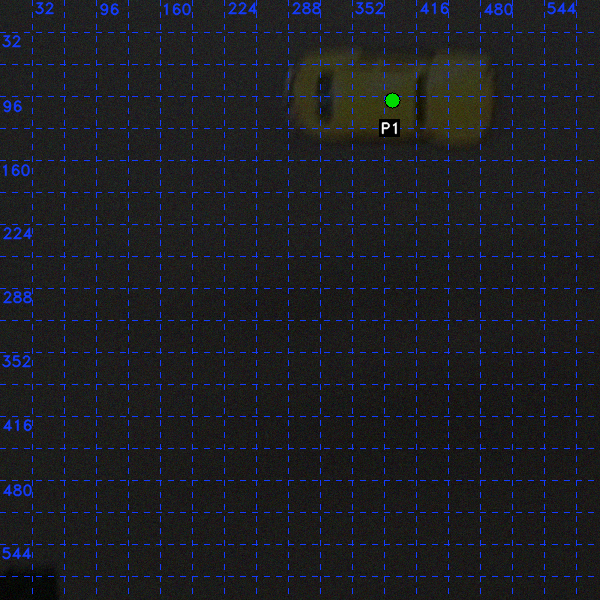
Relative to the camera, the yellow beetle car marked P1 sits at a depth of 21.1 inches.
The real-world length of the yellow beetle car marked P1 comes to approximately 4.3 inches.
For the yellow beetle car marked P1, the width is 1.8 inches.
